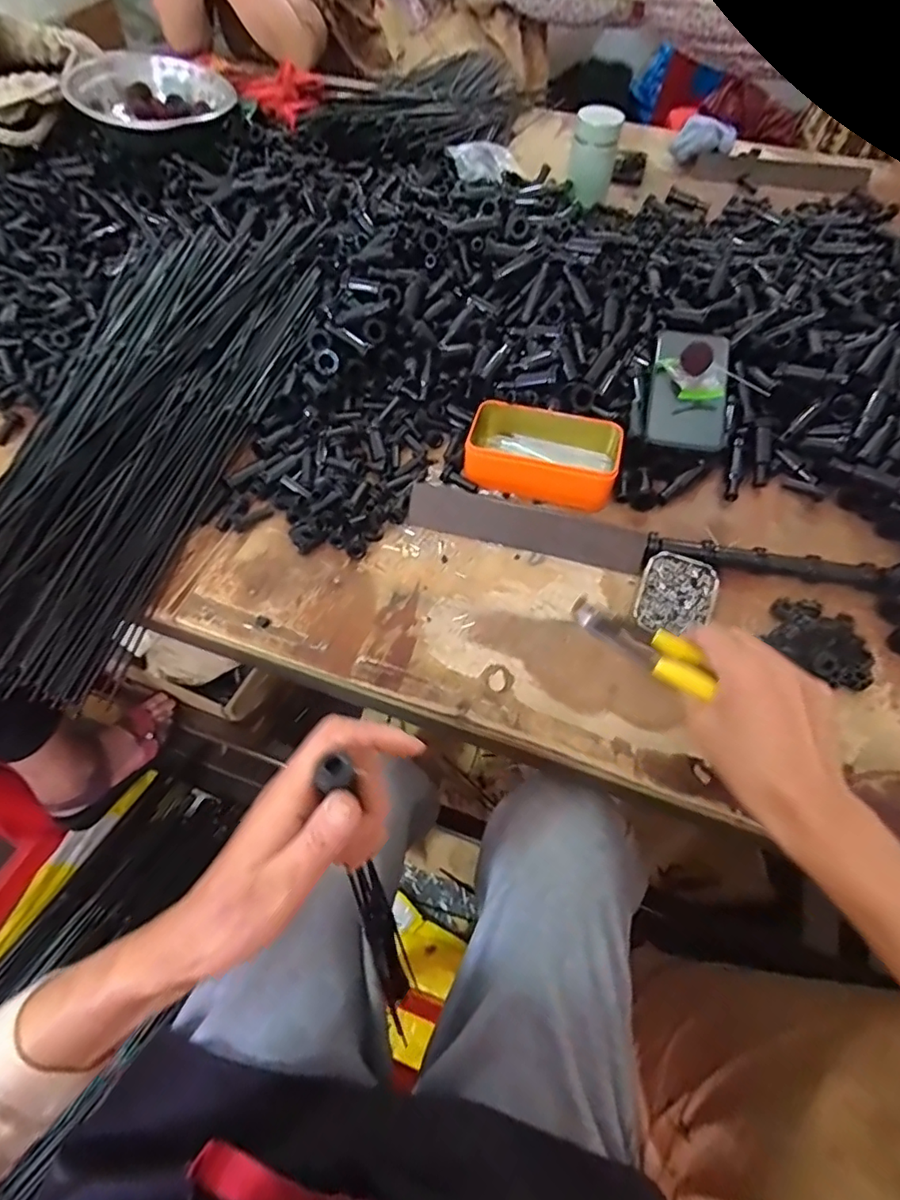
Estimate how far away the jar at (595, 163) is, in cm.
79.5
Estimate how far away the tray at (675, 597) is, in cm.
47.6
